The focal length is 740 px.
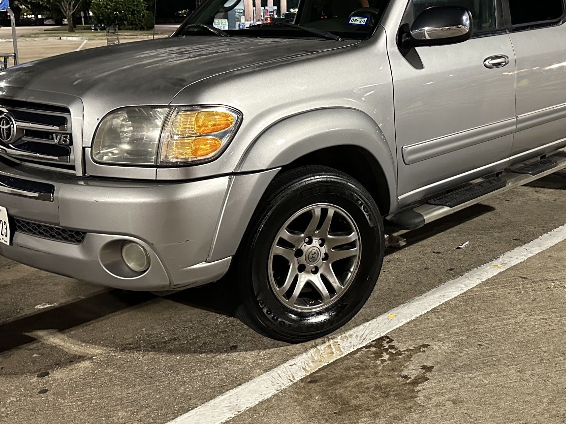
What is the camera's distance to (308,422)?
294cm

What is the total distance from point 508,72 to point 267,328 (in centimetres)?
215

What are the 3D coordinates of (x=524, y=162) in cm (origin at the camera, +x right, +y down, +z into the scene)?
(168, -34, 497)

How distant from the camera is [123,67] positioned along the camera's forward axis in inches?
138

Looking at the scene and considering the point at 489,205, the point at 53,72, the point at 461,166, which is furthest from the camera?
the point at 489,205

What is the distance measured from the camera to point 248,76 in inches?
125

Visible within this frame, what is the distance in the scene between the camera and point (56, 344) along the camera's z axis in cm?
380

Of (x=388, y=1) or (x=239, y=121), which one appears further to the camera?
(x=388, y=1)

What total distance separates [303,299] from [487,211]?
254 centimetres

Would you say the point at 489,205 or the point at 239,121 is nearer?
the point at 239,121

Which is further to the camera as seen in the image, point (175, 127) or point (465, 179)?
point (465, 179)

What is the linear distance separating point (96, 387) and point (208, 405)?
0.54 m

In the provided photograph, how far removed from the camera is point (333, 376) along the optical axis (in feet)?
10.8

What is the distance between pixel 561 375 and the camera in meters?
3.12

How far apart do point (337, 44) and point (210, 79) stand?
0.84 m

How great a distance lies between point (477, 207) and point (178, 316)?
2720 mm

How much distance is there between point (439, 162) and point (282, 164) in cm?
119

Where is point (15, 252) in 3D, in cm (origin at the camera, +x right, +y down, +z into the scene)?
(-118, 17, 345)

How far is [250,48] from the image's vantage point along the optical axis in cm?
374

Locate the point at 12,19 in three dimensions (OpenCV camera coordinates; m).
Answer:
(-4.93, -3.55, 13.93)

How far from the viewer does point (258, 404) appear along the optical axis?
309 cm

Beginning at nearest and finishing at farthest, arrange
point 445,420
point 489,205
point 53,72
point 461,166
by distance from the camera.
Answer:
point 445,420 → point 53,72 → point 461,166 → point 489,205

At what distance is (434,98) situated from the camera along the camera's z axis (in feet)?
12.6
